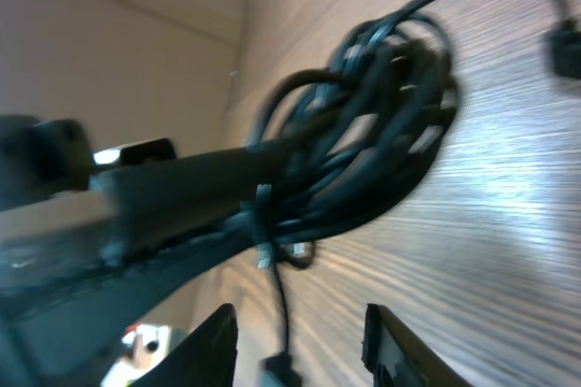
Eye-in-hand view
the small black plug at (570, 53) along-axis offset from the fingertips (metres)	0.102
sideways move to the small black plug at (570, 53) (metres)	right 0.123
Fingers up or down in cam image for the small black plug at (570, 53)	up
